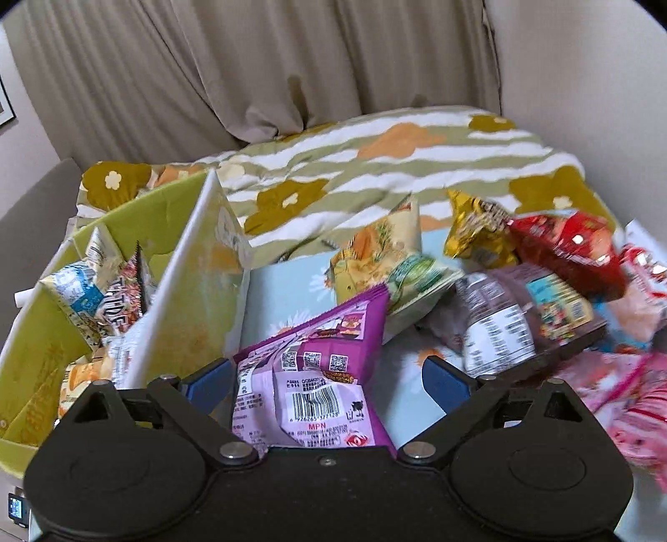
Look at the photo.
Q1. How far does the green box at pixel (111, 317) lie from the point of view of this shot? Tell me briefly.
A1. Along the camera's viewing axis, the green box at pixel (111, 317) is 0.236 m out.

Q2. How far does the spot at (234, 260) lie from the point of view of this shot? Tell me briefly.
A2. Along the camera's viewing axis, the spot at (234, 260) is 0.290 m out.

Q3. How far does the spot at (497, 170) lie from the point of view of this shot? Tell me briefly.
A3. Along the camera's viewing axis, the spot at (497, 170) is 0.671 m out.

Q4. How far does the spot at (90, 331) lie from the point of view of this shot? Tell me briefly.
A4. Along the camera's viewing axis, the spot at (90, 331) is 0.295 m out.

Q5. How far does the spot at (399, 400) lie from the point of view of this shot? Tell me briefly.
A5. Along the camera's viewing axis, the spot at (399, 400) is 0.217 m out.

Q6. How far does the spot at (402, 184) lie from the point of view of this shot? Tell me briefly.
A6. Along the camera's viewing axis, the spot at (402, 184) is 0.725 m out.

